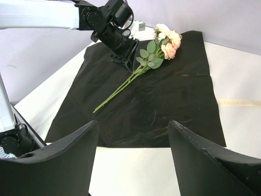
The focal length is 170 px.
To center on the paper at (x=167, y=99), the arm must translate right.
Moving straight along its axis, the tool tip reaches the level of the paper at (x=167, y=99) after 29 cm.
